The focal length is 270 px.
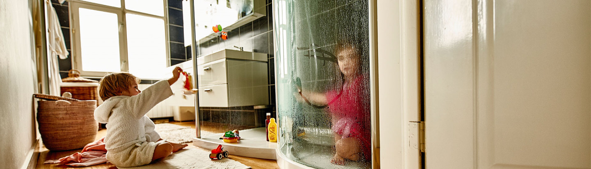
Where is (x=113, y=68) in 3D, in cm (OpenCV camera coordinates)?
(-242, -21, 355)

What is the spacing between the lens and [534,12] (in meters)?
0.52

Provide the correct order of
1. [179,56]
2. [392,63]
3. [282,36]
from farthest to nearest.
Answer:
1. [179,56]
2. [282,36]
3. [392,63]

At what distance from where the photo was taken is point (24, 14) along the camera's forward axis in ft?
5.45

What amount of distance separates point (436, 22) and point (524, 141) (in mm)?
300

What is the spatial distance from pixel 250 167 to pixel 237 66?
2.91ft

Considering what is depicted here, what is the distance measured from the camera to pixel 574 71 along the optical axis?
497mm

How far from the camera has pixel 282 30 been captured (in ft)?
3.64

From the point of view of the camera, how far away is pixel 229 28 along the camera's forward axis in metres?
1.98

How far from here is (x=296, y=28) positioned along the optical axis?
1.02 m

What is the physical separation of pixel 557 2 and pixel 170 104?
3.03 metres

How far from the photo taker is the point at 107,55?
3.49m

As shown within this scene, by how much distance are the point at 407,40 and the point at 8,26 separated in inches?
58.9

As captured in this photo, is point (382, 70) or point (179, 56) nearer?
point (382, 70)

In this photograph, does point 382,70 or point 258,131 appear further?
point 258,131

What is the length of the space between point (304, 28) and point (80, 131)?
1.76 m

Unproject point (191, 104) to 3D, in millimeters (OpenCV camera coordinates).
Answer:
(-905, 171, 2322)

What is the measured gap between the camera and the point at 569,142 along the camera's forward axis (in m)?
0.51

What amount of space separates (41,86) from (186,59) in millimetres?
1870

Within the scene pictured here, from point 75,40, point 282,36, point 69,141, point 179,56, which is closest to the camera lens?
point 282,36

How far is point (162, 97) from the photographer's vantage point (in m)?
1.37

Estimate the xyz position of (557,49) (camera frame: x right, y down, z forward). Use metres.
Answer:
(0.49, -0.07, 0.50)

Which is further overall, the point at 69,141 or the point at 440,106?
the point at 69,141
